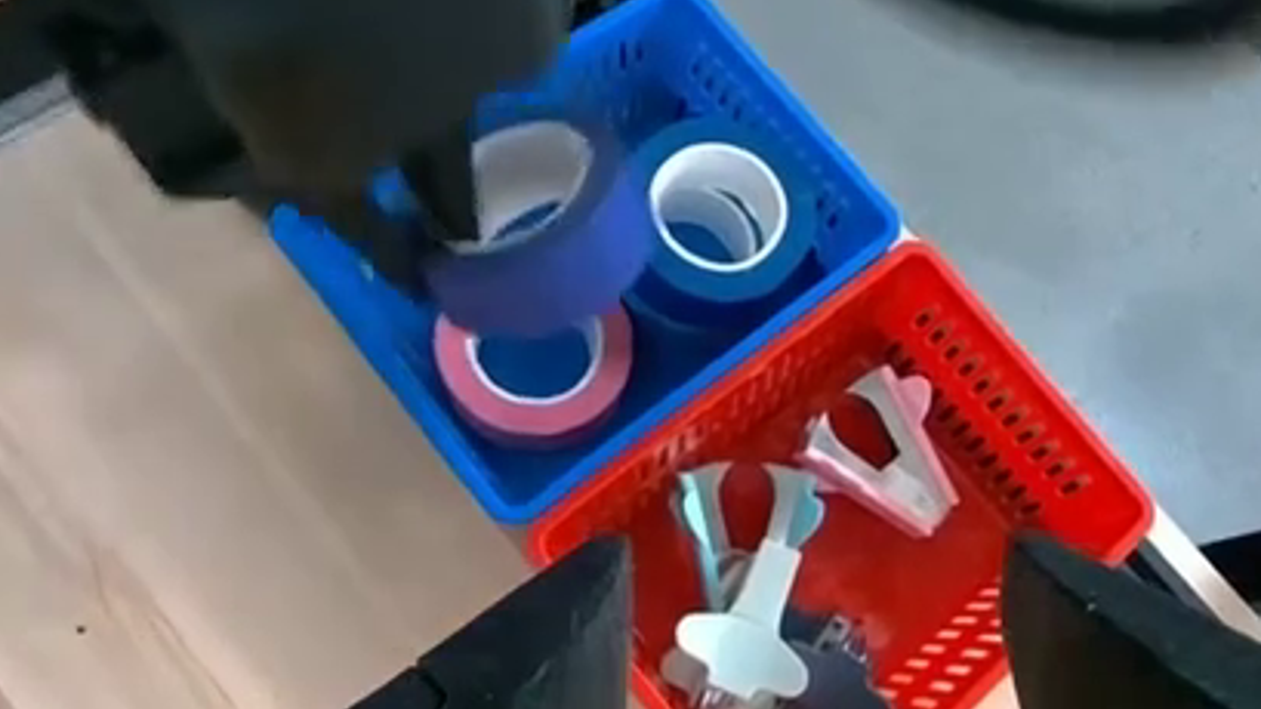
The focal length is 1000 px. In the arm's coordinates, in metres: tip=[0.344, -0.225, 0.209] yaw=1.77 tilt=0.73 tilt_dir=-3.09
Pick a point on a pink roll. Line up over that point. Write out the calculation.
Pink roll: pixel (541, 371)
Spot straight below the gripper: (686, 697)
Gap right in the picture ~ -0.047 m
Gap up in the picture ~ 0.103 m
Picture right, in the arm's axes = (cos(yaw), sin(yaw)) = (cos(1.77), sin(1.77)) = (-0.198, 0.980)
Picture up, in the arm's axes = (-sin(yaw), cos(yaw)) = (-0.980, -0.198)
Move = gap right * picture right + gap up * picture up = -0.047 * (-0.198, 0.980) + 0.103 * (-0.980, -0.198) = (-0.092, -0.066) m
New position = tip + move = (0.344, -0.225) + (-0.092, -0.066) = (0.252, -0.291) m
Distance to move = sqrt((-0.092)**2 + (-0.066)**2) = 0.113 m
Lined up before moving (within 0.02 m)? 0.113 >= 0.02, so no
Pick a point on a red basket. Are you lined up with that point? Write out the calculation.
Red basket: pixel (966, 467)
Spot straight below the gripper: (686, 697)
Gap right in the picture ~ 0.097 m
Gap up in the picture ~ 0.079 m
Picture right, in the arm's axes = (cos(yaw), sin(yaw)) = (cos(1.77), sin(1.77)) = (-0.198, 0.980)
Picture up, in the arm's axes = (-sin(yaw), cos(yaw)) = (-0.980, -0.198)
Move = gap right * picture right + gap up * picture up = 0.097 * (-0.198, 0.980) + 0.079 * (-0.980, -0.198) = (-0.097, 0.079) m
New position = tip + move = (0.344, -0.225) + (-0.097, 0.079) = (0.247, -0.146) m
Distance to move = sqrt((-0.097)**2 + 0.079**2) = 0.125 m
Lined up (within 0.02 m)? 0.125 >= 0.02, so no
